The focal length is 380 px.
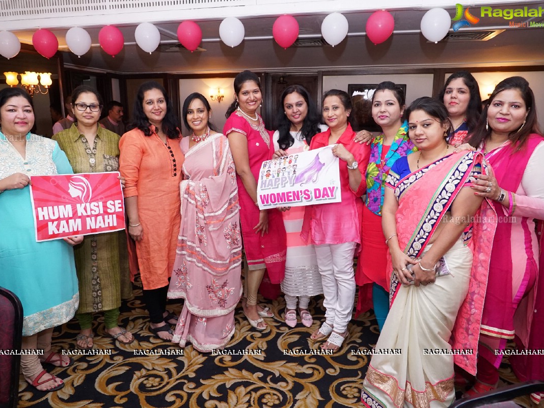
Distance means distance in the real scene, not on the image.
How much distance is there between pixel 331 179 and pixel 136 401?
1.50 meters

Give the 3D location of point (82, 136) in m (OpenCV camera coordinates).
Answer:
(-1.08, -0.39, 2.16)

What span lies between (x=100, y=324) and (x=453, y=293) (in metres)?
2.23

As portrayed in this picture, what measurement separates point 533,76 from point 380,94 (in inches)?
261

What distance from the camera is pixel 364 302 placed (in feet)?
8.23

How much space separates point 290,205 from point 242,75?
857 millimetres

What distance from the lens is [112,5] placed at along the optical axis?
11.7ft

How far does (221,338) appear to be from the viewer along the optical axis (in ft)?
7.60

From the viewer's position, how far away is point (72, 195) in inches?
75.8

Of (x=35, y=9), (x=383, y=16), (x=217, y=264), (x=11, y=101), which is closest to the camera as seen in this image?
(x=11, y=101)

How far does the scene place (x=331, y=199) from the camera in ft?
6.80

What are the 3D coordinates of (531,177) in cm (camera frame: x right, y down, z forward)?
(111, -11, 164)

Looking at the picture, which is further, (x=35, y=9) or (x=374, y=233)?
(x=35, y=9)

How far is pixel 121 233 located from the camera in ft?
7.95

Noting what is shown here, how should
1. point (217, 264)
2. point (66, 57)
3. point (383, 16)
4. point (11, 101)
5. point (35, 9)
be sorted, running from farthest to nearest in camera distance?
point (66, 57)
point (35, 9)
point (383, 16)
point (217, 264)
point (11, 101)

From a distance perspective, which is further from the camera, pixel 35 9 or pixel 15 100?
pixel 35 9

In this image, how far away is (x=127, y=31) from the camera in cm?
437

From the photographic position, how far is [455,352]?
1745 millimetres

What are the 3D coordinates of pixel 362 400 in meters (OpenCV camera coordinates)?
(0.43, 0.94, 1.83)

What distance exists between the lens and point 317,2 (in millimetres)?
3293

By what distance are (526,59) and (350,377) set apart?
275 inches

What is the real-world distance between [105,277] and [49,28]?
2908 millimetres

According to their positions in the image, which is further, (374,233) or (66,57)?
(66,57)
